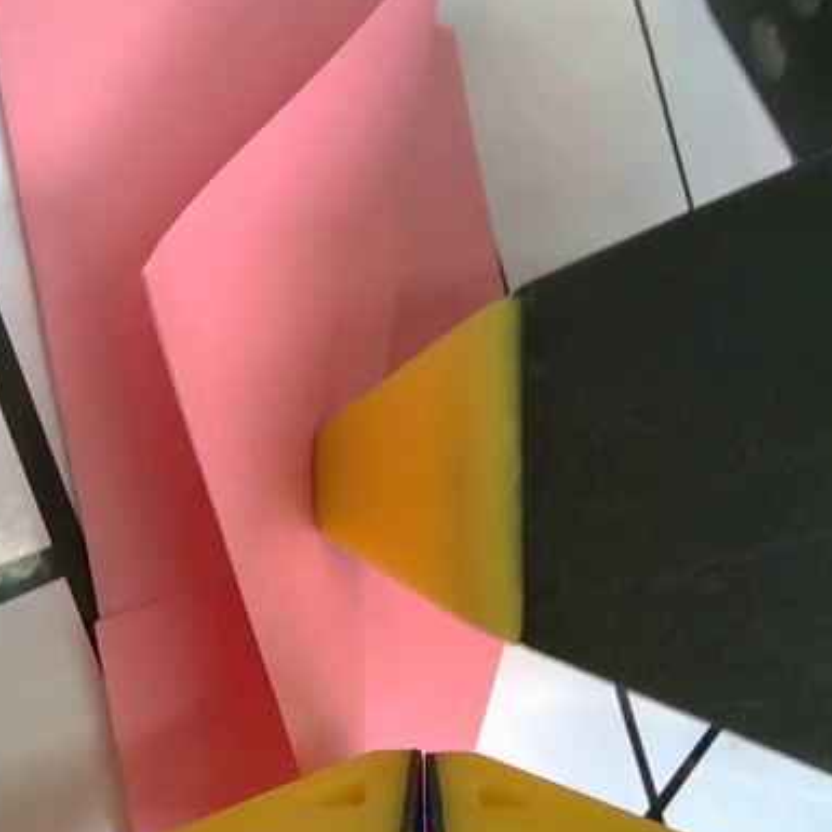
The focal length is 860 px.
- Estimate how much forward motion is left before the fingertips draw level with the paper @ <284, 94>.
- roughly 7.8 cm
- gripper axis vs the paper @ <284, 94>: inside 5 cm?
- no
